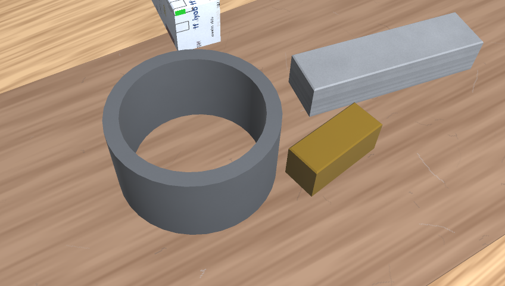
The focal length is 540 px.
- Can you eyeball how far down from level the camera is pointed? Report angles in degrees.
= 53
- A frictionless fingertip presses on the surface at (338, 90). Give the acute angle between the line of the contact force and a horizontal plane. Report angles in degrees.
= 0
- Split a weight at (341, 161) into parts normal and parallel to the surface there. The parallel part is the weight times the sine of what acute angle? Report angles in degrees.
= 90
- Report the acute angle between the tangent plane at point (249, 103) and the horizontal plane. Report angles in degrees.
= 90
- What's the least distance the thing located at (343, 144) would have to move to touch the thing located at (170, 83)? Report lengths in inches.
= 0.2
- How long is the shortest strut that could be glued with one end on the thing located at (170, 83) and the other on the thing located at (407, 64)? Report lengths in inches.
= 1.2
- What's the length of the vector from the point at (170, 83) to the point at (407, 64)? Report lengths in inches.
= 5.8
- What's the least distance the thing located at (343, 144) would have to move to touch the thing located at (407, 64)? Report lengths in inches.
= 0.6
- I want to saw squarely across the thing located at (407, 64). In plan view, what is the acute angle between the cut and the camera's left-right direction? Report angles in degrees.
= 66
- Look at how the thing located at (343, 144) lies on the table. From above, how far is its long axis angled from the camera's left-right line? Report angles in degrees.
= 41
